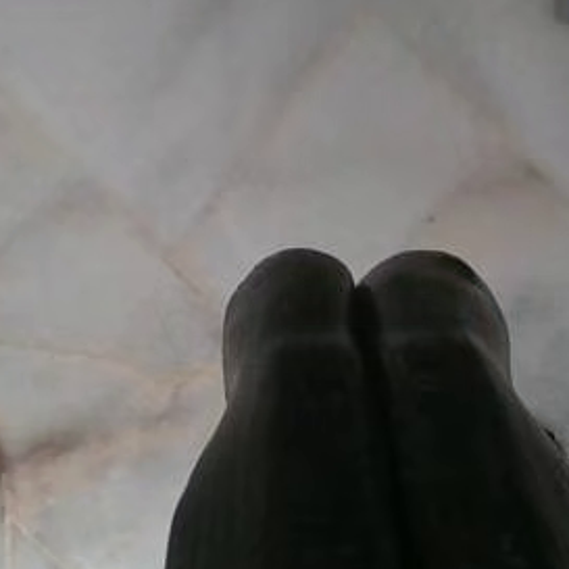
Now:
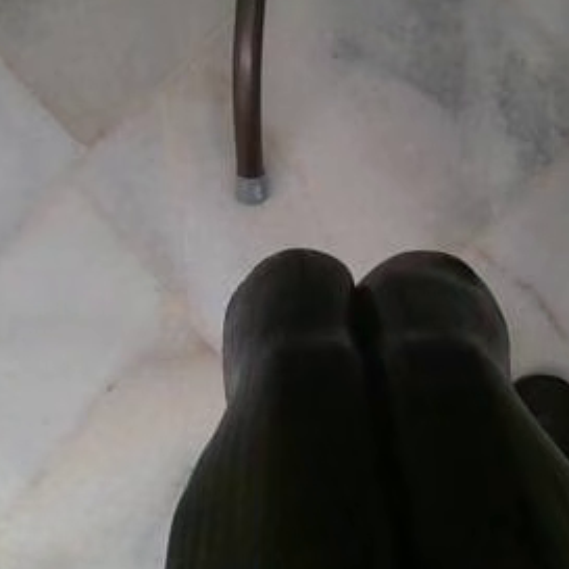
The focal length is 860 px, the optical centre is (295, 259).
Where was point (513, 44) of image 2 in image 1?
out of view
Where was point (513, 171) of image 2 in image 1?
out of view
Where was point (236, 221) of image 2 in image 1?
[556, 43]
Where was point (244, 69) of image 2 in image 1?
out of view
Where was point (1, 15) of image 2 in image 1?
out of view
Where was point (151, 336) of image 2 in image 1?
[468, 164]
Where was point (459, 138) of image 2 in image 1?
out of view
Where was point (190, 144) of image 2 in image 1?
out of view
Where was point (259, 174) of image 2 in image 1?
out of view
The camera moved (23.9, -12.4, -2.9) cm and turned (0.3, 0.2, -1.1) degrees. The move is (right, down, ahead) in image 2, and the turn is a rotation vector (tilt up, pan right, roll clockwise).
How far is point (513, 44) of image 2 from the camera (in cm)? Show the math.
In image 1: out of view, so can't triangulate
Depth ≈ 65.6 cm
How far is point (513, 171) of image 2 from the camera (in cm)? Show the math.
In image 1: out of view, so can't triangulate
Depth ≈ 64.5 cm
